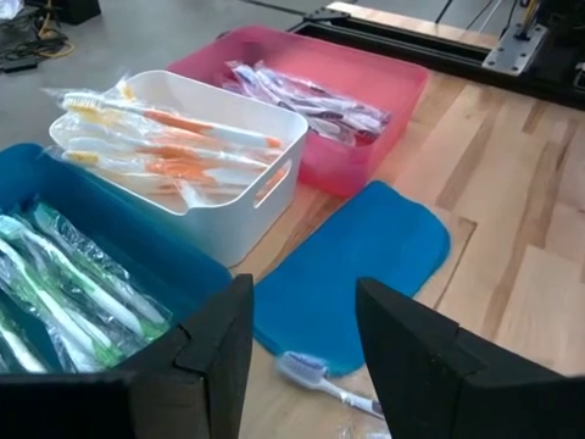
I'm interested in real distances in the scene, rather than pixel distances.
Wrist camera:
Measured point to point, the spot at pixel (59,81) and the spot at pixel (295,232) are 250.4 centimetres apart.
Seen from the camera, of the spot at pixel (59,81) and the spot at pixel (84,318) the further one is the spot at pixel (59,81).
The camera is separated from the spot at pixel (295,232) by 35.9 centimetres.
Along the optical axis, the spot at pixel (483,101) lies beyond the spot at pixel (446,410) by 46.7 centimetres.
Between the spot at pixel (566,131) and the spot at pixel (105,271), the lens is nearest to the spot at pixel (105,271).
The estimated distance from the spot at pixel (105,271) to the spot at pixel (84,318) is 4.7 centimetres.
